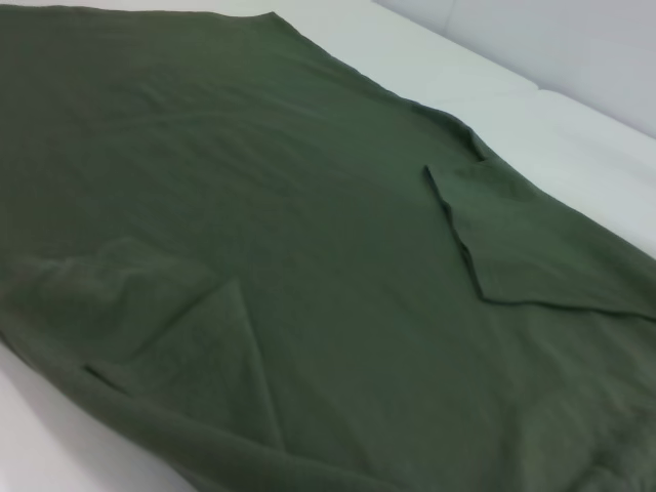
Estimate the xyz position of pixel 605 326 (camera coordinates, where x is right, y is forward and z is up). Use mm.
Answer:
(186, 413, -50)

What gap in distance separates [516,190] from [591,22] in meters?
0.439

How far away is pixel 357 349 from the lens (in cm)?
33.0

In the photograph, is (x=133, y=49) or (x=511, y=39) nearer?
(x=133, y=49)

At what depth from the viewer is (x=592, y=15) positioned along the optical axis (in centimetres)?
85.1

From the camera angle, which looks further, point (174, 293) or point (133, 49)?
point (133, 49)

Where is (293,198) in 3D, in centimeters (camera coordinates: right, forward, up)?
(-2.0, 44.4, 3.7)

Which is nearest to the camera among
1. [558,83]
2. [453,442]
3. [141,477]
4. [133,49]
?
[141,477]

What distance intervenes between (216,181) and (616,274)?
0.306 m

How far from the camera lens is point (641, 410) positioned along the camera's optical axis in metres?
0.352

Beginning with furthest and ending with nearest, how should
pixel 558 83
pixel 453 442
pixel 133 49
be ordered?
pixel 558 83 → pixel 133 49 → pixel 453 442

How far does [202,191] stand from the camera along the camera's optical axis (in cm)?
42.1

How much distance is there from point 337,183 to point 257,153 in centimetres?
6.8

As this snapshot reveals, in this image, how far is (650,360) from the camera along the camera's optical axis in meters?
0.395

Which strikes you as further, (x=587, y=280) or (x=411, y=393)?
(x=587, y=280)

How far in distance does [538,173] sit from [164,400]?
468 millimetres

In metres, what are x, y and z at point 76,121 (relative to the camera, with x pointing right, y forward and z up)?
(-0.177, 0.455, 0.093)

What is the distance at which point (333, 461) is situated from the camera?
26.7 cm

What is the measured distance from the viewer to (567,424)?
327 millimetres

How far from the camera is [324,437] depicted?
0.906 feet

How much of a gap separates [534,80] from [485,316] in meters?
0.650

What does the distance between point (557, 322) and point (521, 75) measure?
0.630 meters

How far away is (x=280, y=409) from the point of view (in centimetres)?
28.2
